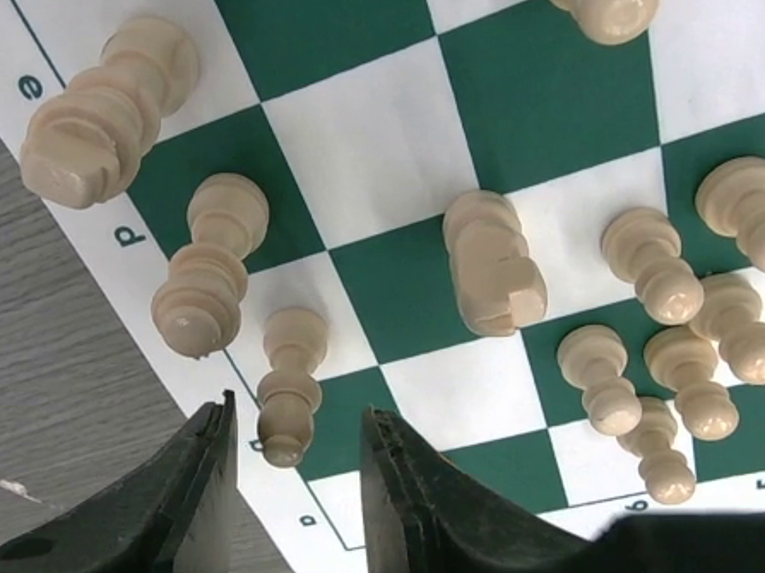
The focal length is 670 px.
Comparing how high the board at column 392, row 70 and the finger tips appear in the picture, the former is higher.
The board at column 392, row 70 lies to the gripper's right.
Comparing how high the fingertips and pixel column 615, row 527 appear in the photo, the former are higher.
